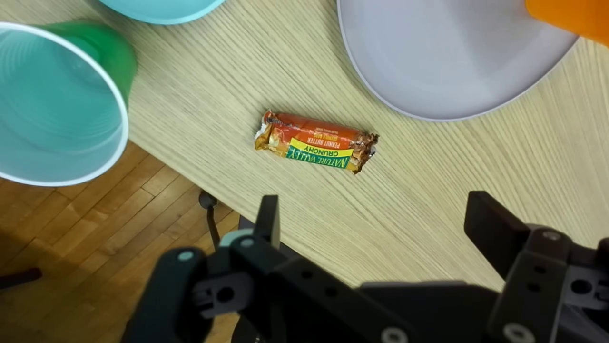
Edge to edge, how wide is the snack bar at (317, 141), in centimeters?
Close to 4.2 cm.
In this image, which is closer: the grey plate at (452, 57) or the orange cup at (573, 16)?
The orange cup is closer to the camera.
